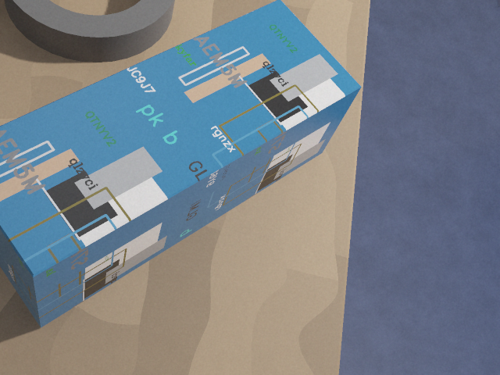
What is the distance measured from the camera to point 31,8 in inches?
16.03

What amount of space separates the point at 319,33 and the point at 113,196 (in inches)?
9.47

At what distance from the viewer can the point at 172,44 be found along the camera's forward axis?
44.9 cm

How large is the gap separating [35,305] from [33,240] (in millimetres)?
43

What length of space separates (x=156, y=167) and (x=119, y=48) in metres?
0.136

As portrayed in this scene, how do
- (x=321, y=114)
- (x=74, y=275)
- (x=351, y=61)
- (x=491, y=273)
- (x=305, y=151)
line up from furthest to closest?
(x=491, y=273)
(x=351, y=61)
(x=305, y=151)
(x=321, y=114)
(x=74, y=275)

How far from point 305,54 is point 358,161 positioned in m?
1.262

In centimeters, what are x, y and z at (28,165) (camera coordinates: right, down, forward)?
(-10.0, -1.0, 30.4)

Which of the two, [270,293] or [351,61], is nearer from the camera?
[270,293]

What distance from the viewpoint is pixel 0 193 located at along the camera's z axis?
0.965 ft

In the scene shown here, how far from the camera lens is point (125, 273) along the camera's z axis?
36.1 centimetres

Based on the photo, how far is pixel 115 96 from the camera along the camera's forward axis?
0.332 metres

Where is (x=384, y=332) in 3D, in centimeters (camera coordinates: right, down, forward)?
(28.4, 30.6, 141.2)

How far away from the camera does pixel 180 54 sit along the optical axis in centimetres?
35.4

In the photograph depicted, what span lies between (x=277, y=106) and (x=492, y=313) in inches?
51.06

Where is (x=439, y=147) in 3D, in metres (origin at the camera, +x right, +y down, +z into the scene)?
(0.478, -0.102, 1.691)

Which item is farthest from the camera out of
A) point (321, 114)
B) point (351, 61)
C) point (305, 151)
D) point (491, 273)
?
point (491, 273)

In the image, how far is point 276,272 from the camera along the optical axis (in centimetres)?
38.5

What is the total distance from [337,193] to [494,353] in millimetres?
1183

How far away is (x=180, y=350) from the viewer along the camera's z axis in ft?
1.152

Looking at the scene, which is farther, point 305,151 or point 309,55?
point 305,151

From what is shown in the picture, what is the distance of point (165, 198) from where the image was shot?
311mm

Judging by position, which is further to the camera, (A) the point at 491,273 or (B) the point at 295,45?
(A) the point at 491,273
